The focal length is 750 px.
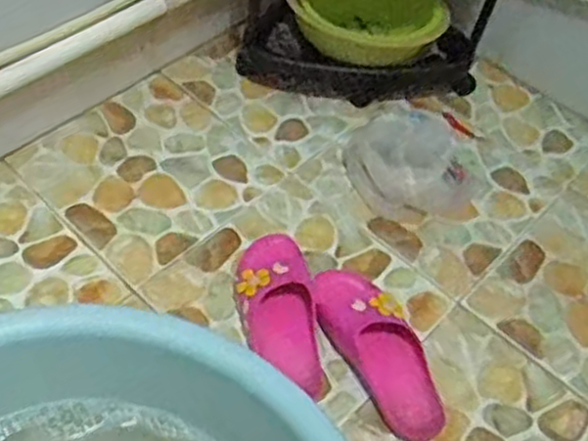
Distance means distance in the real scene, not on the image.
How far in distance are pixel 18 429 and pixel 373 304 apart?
461 millimetres

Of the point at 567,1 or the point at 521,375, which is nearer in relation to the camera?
the point at 521,375

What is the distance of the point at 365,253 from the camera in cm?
104.8

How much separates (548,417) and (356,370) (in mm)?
230

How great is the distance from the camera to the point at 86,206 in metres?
1.027

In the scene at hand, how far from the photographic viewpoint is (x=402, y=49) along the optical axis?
3.815 ft

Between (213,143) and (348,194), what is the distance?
21.8cm

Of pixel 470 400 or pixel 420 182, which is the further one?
pixel 420 182

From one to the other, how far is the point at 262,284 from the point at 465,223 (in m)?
0.329

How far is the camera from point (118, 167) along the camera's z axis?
107.5cm

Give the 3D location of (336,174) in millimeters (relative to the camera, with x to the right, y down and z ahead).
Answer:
(62, -70, 1124)

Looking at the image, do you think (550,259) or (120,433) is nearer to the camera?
(120,433)

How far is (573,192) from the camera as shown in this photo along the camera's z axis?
1.142 m

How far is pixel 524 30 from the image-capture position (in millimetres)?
1259

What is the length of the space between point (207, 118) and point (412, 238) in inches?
14.25

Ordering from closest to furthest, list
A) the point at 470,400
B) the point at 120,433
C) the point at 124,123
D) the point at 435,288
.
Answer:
the point at 120,433 < the point at 470,400 < the point at 435,288 < the point at 124,123

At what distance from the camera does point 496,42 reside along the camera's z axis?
1.323m

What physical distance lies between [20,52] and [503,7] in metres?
0.776

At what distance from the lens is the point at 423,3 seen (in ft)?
3.823

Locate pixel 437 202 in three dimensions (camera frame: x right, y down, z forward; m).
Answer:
(0.203, -0.027, 1.088)

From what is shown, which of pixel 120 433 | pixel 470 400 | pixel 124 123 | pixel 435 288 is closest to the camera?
pixel 120 433

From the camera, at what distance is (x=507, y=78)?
50.11 inches

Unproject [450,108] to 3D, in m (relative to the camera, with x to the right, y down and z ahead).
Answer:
(0.251, -0.183, 1.221)
